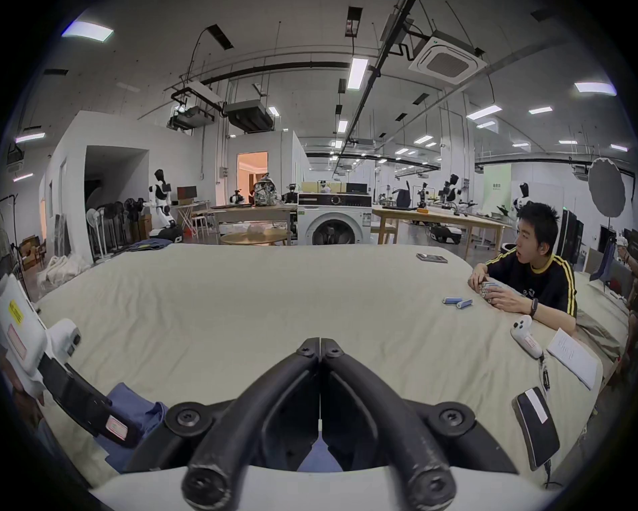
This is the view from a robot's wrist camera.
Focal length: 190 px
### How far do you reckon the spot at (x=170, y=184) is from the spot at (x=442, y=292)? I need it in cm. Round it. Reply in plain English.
A string stretched from the spot at (x=170, y=184) to the spot at (x=442, y=292) would measure 615cm.

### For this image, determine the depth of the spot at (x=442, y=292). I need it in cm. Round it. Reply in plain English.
From where the picture was taken, the spot at (x=442, y=292) is about 51cm away.

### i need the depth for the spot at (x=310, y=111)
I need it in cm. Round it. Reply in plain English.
The spot at (x=310, y=111) is at a depth of 682cm.

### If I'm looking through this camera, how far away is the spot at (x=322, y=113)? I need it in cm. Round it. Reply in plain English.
The camera sees the spot at (x=322, y=113) at a depth of 686cm.

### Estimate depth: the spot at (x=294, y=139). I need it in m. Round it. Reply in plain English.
The spot at (x=294, y=139) is at a depth of 5.74m.

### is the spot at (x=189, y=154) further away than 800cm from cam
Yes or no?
No

